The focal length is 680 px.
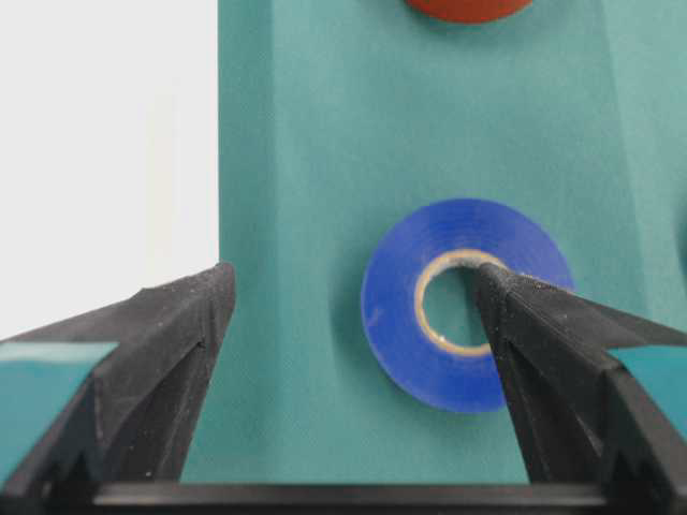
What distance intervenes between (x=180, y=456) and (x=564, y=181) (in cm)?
18.8

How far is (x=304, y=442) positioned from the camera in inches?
9.80

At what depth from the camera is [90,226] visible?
0.273m

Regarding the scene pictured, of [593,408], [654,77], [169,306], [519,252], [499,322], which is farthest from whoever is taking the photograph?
[654,77]

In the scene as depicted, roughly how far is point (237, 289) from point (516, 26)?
15.4 cm

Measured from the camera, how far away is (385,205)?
0.869ft

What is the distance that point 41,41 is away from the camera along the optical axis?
29.2cm

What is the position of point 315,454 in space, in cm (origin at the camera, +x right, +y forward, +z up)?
(-0.7, 24.8, -7.3)

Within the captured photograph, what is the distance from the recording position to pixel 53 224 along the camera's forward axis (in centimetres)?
27.4

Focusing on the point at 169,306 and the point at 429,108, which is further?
the point at 429,108

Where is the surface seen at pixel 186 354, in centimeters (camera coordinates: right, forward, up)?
(-2.9, 13.5, -2.0)

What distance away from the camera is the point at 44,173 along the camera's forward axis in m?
0.279

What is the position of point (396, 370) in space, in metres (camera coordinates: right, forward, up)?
(0.021, 0.234, -0.040)

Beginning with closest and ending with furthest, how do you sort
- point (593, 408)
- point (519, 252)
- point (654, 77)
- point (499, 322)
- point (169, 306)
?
point (593, 408) < point (169, 306) < point (499, 322) < point (519, 252) < point (654, 77)

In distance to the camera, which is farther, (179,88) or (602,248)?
(179,88)

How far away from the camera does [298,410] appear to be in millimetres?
251

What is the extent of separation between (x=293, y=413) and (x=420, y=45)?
154 millimetres

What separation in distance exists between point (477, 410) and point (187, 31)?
191 mm

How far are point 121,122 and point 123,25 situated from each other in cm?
4.5

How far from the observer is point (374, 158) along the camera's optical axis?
0.884 feet

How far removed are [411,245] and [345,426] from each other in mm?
70

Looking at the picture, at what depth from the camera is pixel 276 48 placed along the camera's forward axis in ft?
0.927
